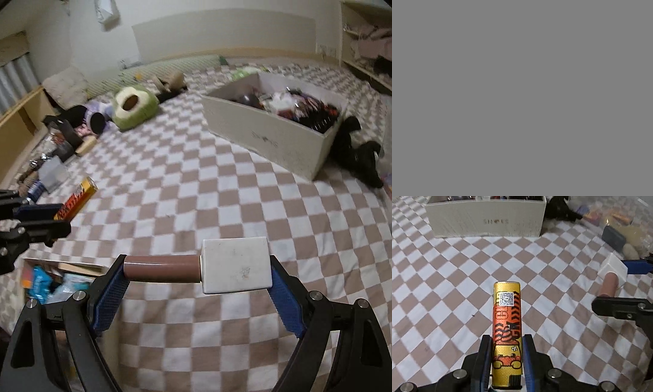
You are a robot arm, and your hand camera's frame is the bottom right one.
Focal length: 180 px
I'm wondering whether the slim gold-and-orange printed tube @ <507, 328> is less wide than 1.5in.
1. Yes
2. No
1. Yes
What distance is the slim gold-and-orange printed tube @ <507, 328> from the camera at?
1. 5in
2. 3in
1. 5in
